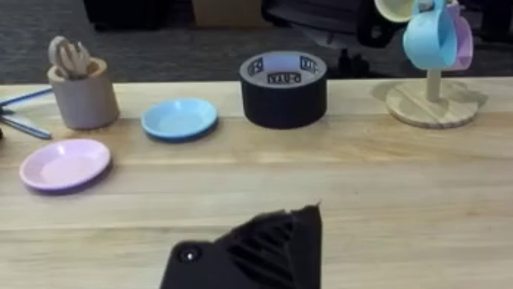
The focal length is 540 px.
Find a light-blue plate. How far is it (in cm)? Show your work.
Location: (180, 120)
Edges: (142, 118), (217, 118)
Apparent size = 217 - 142 = 75 px
Real size ≈ 8.0 cm
Depth = focal length * real size / apparent size = 540 * 8.0 / 75 = 57.6 cm
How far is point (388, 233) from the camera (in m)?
0.434
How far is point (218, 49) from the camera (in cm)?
293.6
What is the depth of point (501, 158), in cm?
52.1
